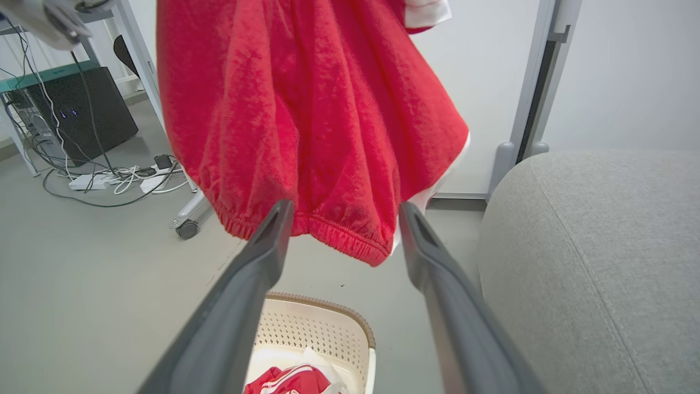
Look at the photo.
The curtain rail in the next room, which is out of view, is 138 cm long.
Input: Find the distance between the basket at pixel <328, 304> and the spot at <91, 322>.
Output: 65.4 cm.
Input: How far is the spot at <579, 283> from me, looking through this camera?
Output: 23.9 cm.
Input: Which one is less deep in the scene, the spot at <91, 322> or the basket at pixel <328, 304>?
Output: The basket at pixel <328, 304>.
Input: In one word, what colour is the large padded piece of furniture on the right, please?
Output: Grey
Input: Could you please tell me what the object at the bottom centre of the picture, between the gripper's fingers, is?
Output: It is a cream-coloured basket with small holes in its side and some clothing inside.
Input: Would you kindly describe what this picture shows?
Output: A gripper's two dark fingers are in front of a hanging piece of fabric with an elasticated edge, above a laundry basket on a smooth floor, with a padded piece of furniture to the right and a desk with cables to the left.
Input: As seen in the photo, which lies farther from the camera: the spot at <519, 248> or the hanging red cloth at pixel <306, 109>?
Output: The spot at <519, 248>.
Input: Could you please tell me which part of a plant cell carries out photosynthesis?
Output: The chloroplast
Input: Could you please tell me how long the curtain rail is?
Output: 138 cm
